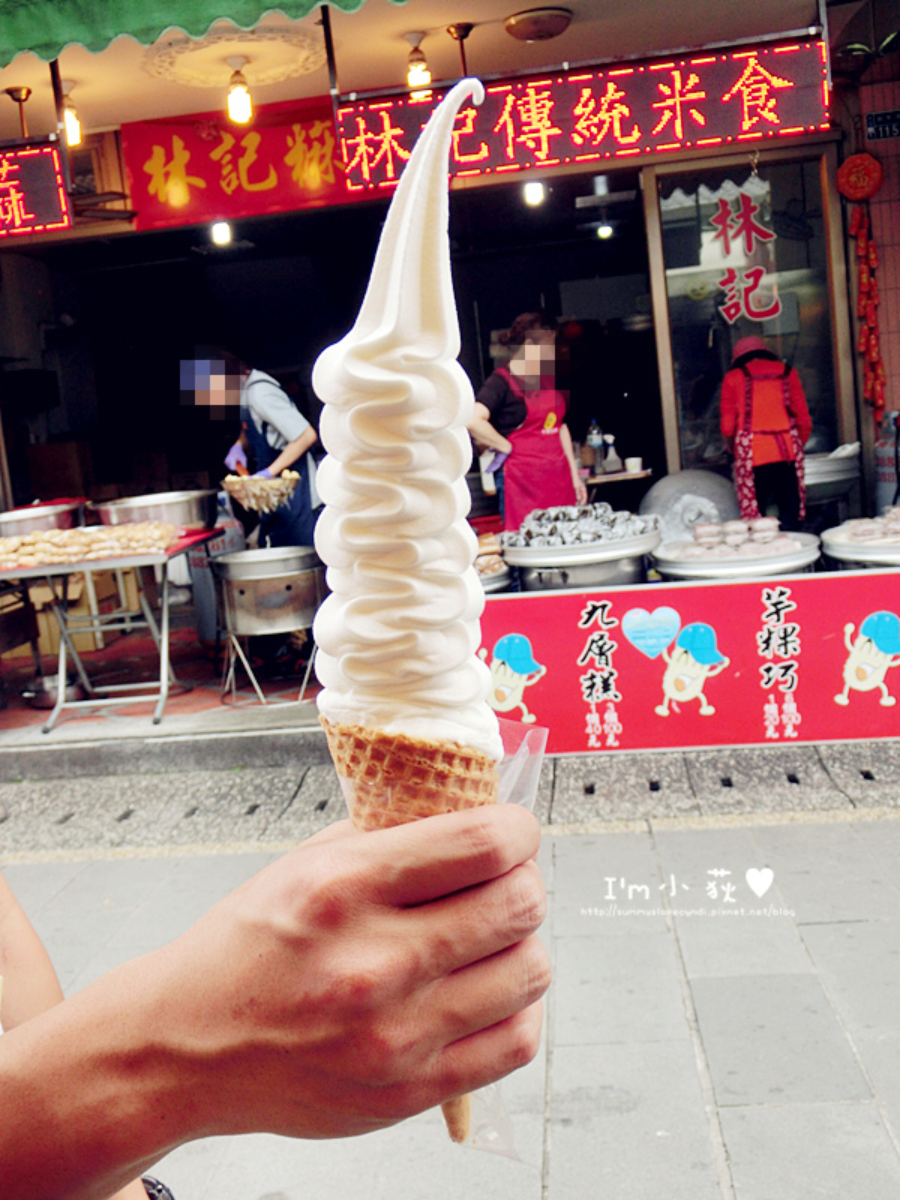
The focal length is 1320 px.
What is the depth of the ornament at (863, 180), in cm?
606.2
